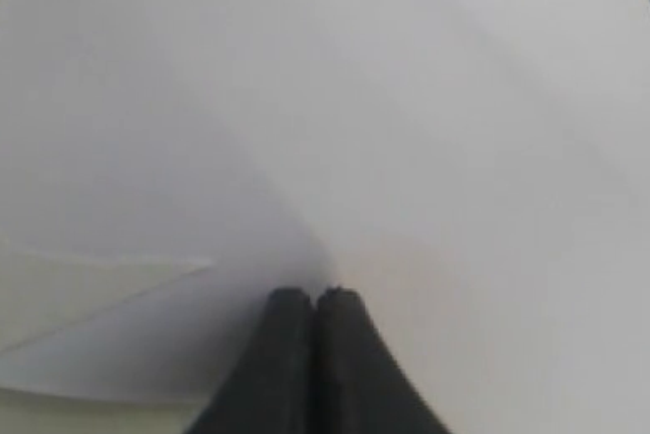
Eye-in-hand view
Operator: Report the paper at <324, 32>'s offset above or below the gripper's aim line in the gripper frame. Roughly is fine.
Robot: up 4 centimeters
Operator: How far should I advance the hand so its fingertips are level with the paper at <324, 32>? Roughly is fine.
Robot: 3 centimeters
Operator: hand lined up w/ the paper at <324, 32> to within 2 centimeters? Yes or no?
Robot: no
